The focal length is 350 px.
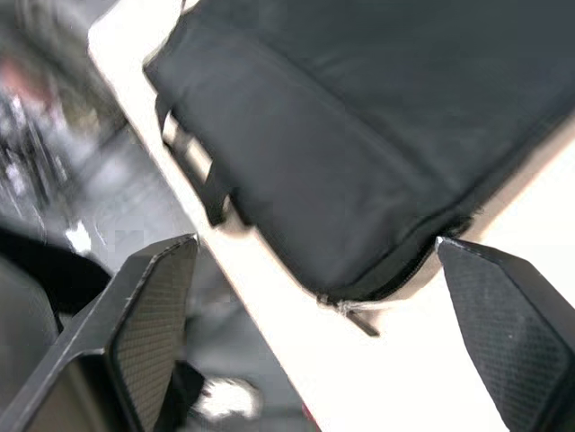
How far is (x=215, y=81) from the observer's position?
0.309 metres

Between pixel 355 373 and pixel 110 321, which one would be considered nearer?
pixel 110 321

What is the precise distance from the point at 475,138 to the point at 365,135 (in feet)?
0.185

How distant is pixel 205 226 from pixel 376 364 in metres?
0.185

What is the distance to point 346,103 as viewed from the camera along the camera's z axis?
21.6cm

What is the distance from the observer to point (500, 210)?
0.201 meters

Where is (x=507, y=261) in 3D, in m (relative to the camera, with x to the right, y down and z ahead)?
(0.047, 0.010, 0.076)

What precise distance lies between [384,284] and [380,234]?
0.025 m

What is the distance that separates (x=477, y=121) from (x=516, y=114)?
0.016m

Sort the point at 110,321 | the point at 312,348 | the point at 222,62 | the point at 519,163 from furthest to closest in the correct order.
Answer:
the point at 222,62
the point at 312,348
the point at 519,163
the point at 110,321

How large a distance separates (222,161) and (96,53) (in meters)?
0.597

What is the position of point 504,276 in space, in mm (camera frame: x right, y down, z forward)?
(44, 13, 72)

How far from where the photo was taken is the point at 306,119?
227mm

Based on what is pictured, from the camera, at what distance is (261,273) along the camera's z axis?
0.871ft

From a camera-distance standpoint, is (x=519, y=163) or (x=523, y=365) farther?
(x=519, y=163)

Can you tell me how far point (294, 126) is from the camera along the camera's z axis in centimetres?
23.0

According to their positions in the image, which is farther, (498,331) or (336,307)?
(336,307)

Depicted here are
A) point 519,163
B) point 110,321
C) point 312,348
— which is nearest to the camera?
point 110,321

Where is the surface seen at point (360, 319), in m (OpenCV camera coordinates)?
(0.045, 0.065, 0.217)

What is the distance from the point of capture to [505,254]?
79mm

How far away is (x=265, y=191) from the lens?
0.229 meters

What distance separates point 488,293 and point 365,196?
0.114m

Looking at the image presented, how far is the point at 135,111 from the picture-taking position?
48.6 cm
